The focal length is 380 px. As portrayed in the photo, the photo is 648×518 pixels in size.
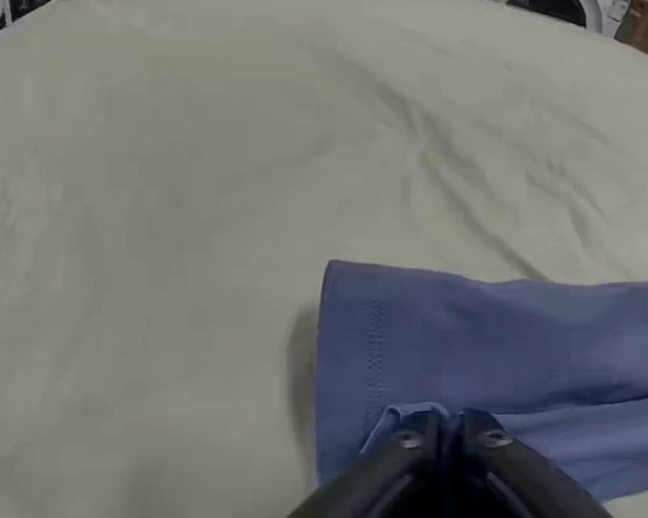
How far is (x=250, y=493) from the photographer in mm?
116

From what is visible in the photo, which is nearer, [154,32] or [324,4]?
[154,32]

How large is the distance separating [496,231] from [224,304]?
5.72 inches

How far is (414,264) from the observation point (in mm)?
177

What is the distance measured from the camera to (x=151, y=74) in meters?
0.300

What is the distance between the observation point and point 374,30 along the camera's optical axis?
40.5 cm

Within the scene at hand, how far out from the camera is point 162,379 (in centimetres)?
14.1

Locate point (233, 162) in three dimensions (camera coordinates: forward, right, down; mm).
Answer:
(221, -56, -56)

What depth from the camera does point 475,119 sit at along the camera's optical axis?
0.271m

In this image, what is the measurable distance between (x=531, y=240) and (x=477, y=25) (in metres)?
0.506

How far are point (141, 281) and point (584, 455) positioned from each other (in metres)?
0.197

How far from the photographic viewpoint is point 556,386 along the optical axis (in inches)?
4.66

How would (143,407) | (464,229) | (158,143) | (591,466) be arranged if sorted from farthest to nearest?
(158,143) > (464,229) > (143,407) > (591,466)

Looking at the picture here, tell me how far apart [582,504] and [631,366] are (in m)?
0.095

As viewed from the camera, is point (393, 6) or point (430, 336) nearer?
point (430, 336)

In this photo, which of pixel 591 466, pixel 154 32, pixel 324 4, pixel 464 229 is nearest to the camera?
pixel 591 466

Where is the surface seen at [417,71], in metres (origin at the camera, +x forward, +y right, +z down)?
(0.327, 0.081, -0.183)

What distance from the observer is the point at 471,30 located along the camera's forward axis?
474 millimetres

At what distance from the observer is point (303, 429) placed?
0.425 feet

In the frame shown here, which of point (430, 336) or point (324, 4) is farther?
point (324, 4)

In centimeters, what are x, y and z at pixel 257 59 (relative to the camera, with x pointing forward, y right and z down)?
(32.0, -7.1, -17.9)

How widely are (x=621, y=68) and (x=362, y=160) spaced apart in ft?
2.255

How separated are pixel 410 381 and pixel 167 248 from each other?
12.9 cm
